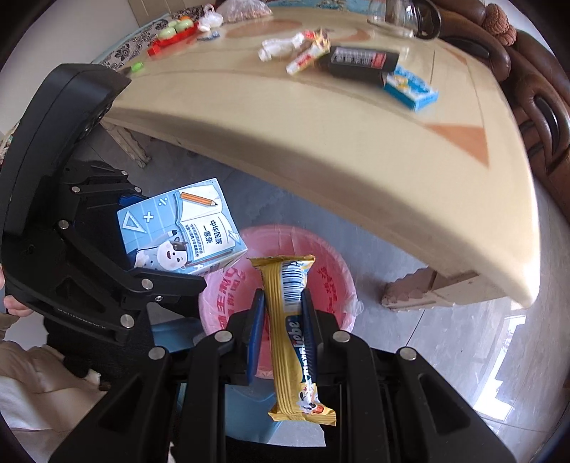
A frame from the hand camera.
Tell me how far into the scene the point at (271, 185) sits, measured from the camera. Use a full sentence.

The estimated depth of the point at (271, 185) from the camera is 28.7 in.

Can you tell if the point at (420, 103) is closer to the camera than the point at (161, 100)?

yes

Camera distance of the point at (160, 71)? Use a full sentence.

From where the picture was taken, the point at (160, 71) is about 13.0 in away.

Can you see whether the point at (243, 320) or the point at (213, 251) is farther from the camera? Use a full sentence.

Comparing the point at (213, 251) and the point at (243, 320), the more distant object is the point at (213, 251).

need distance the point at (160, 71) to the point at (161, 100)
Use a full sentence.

The vector from the point at (160, 71) to the point at (161, 100) has a length of 7.6 in.

